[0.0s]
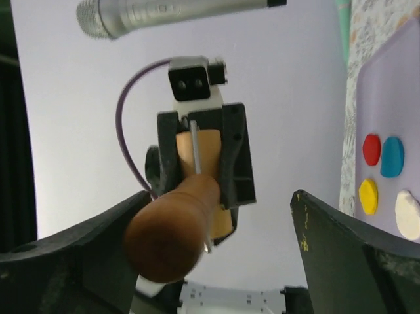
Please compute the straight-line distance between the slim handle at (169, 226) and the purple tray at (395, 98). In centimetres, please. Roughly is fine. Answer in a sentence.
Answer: distance from the slim handle at (169, 226) to the purple tray at (395, 98) is roughly 44 cm
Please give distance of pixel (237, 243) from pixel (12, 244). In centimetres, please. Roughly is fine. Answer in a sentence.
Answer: Taking depth into account, pixel (237, 243) and pixel (12, 244) are 181 cm apart.
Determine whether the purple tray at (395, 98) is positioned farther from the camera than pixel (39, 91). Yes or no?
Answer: No.
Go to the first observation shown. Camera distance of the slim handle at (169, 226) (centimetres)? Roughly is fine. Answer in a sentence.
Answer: The slim handle at (169, 226) is at a depth of 10 cm.
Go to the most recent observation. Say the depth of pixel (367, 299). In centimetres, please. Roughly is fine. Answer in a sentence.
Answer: The camera depth at pixel (367, 299) is 7 cm.
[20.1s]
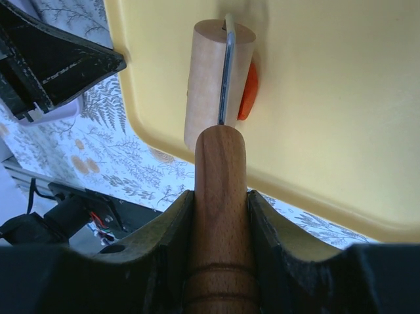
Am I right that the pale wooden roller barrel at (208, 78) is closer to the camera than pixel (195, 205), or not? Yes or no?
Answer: No.
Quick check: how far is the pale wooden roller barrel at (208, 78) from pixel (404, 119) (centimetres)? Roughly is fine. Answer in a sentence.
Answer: The real-world distance between the pale wooden roller barrel at (208, 78) and pixel (404, 119) is approximately 13 cm.
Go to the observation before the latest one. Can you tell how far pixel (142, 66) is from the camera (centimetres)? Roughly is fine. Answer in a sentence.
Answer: Pixel (142, 66) has a depth from the camera of 82 cm.
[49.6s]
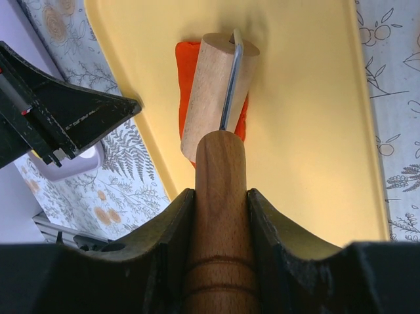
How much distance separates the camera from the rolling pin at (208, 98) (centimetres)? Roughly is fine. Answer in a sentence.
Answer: The camera depth at the rolling pin at (208, 98) is 19 cm.
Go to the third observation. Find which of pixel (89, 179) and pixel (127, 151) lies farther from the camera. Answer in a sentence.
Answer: Ranking pixel (89, 179) and pixel (127, 151) by depth, the farther comes out as pixel (89, 179).
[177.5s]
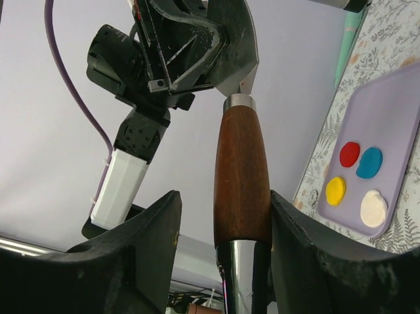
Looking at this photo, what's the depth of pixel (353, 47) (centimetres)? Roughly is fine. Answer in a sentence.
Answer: The photo places pixel (353, 47) at a depth of 74 cm.
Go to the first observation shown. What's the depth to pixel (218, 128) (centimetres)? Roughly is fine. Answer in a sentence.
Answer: Relative to the camera, pixel (218, 128) sits at a depth of 29 cm.
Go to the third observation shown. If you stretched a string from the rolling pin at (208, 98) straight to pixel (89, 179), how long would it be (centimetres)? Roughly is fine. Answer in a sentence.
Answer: Measured in 3D, the distance from the rolling pin at (208, 98) to pixel (89, 179) is 33 cm.
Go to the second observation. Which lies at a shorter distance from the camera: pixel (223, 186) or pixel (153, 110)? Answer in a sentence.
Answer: Between pixel (153, 110) and pixel (223, 186), the nearer to the camera turns out to be pixel (223, 186).
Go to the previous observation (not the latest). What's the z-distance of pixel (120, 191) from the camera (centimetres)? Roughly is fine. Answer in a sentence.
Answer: By my estimate, pixel (120, 191) is 42 cm from the camera.
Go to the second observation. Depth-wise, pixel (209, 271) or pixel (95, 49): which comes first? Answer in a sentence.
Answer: Between pixel (209, 271) and pixel (95, 49), the one closer to the camera is pixel (209, 271).
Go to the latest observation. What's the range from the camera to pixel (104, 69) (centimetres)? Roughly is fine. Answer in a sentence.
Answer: Seen from the camera, pixel (104, 69) lies at a depth of 36 cm.
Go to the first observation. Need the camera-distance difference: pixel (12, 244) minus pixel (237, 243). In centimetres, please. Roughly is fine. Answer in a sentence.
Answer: The distance from the camera to pixel (12, 244) exceeds that to pixel (237, 243) by 109 cm.
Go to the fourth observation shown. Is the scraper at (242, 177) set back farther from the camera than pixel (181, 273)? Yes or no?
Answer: No.
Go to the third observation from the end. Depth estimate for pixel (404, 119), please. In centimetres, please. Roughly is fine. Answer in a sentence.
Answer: The estimated depth of pixel (404, 119) from the camera is 18 cm.
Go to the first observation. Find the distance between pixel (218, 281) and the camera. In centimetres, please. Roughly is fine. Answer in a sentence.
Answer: In camera coordinates, pixel (218, 281) has a depth of 87 cm.
